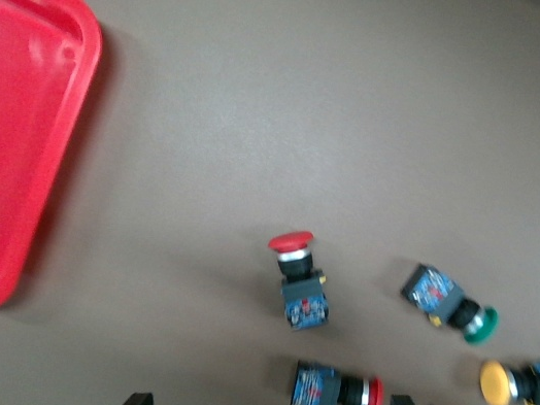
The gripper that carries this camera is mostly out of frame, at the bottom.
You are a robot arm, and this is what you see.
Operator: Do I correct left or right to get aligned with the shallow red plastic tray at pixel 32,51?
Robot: The answer is left.
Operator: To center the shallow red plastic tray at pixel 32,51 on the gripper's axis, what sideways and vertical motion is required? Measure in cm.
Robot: The gripper should go 20.7 cm to the left and 21.2 cm up.
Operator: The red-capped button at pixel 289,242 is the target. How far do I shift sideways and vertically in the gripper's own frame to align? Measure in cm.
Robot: To line the gripper up with the red-capped button at pixel 289,242 in its own frame, it should move 0.3 cm to the right and 5.5 cm up.
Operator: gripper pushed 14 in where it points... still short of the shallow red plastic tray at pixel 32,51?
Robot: Nope
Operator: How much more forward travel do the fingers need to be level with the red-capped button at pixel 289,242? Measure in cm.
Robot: Roughly 16.4 cm ahead of the tips.
